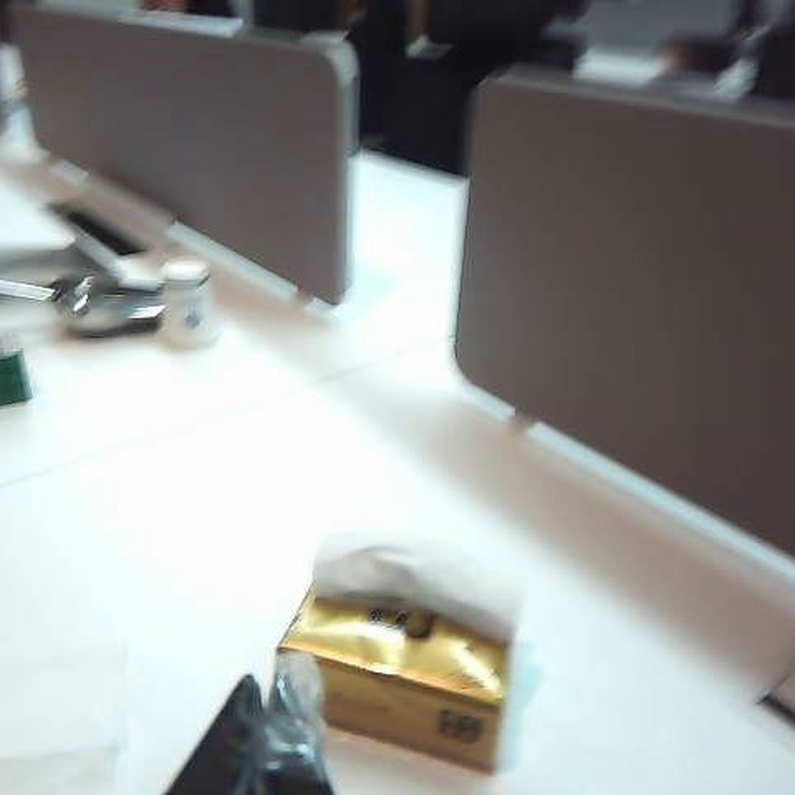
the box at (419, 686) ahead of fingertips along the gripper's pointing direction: 8.4 inches
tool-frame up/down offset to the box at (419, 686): 10.9 inches down
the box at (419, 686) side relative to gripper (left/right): right
